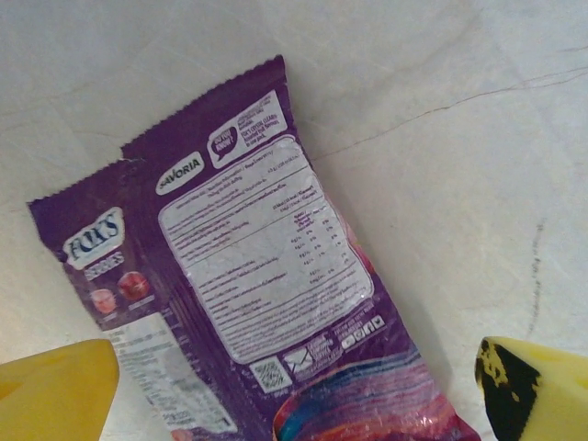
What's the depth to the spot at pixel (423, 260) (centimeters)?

13.1 cm

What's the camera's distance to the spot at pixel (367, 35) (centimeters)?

11.7 cm

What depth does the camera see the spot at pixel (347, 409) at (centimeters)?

12.7 cm

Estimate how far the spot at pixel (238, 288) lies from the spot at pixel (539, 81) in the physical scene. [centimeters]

11.5 cm

